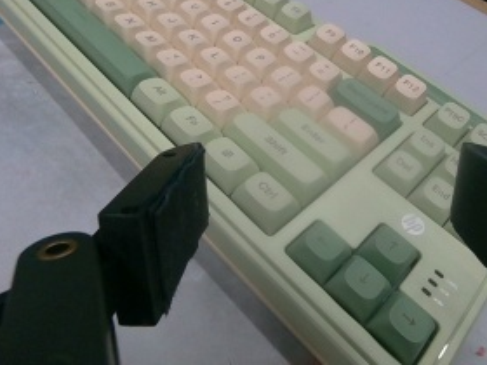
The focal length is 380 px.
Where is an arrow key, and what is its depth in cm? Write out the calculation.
Pixel: (366, 277)
Opposite edges: (342, 306), (377, 269)
Apparent span = √((377 - 342)² + (306 - 269)²) = 51 px
Physical span ≈ 1.7 cm
Distance from the camera = focal length × physical span / apparent span = 380 × 1.7 / 51 = 12.7 cm
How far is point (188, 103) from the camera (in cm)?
17.3
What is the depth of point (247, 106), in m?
0.180
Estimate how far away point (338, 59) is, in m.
0.214
